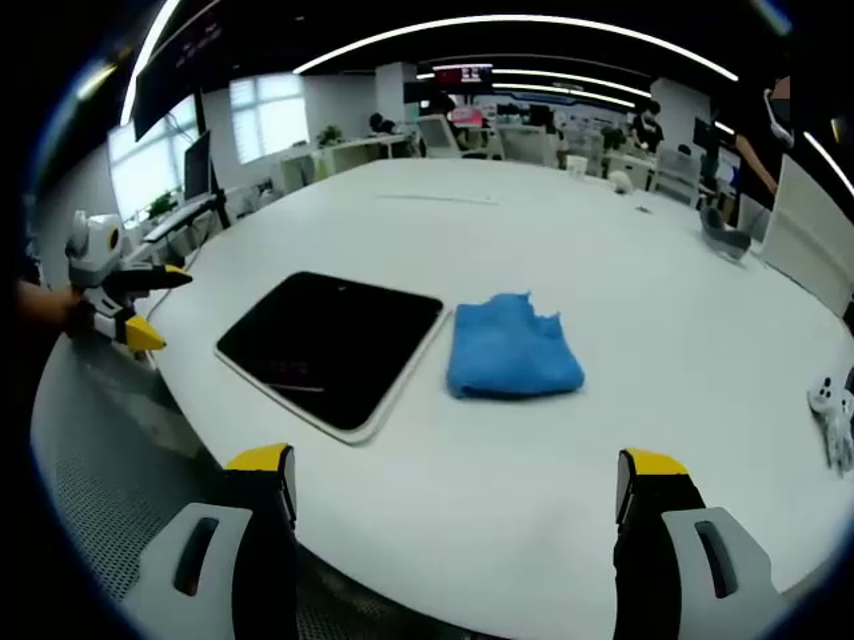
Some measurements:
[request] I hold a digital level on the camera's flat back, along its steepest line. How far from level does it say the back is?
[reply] 49 degrees
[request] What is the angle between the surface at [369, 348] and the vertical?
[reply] 89 degrees
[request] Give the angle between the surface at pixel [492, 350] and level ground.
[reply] 13 degrees
